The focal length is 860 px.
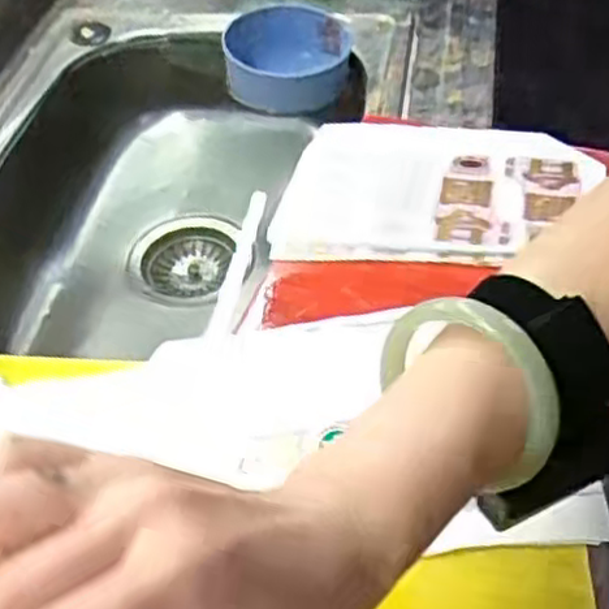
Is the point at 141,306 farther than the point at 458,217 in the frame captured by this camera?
Yes

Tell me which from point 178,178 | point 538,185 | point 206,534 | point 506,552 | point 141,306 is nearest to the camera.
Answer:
point 206,534

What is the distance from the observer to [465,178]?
60.6 centimetres

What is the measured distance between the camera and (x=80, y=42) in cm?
82.3

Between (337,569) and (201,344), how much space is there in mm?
266

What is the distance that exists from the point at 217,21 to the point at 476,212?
373 millimetres

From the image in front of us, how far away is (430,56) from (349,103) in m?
0.08

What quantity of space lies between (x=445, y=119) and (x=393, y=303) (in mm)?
223

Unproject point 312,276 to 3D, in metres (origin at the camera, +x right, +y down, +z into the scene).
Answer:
(0.005, -0.018, 0.553)

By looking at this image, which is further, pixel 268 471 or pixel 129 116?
pixel 129 116

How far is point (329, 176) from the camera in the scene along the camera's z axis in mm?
616

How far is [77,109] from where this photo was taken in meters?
0.76

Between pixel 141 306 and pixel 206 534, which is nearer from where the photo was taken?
pixel 206 534

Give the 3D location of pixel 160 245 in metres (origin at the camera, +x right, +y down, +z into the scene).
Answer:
(-0.121, -0.050, 0.731)

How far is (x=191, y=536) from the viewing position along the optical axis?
0.22 metres

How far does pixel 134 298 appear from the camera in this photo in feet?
2.27

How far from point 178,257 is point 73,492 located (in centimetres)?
50.0

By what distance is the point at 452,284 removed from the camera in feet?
1.76

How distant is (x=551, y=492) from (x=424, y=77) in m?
0.46

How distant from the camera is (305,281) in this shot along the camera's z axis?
0.55m

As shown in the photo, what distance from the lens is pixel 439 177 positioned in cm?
61.1

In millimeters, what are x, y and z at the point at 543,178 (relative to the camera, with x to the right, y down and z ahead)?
(167, -88, 604)

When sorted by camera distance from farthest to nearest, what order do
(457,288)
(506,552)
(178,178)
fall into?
(178,178)
(457,288)
(506,552)
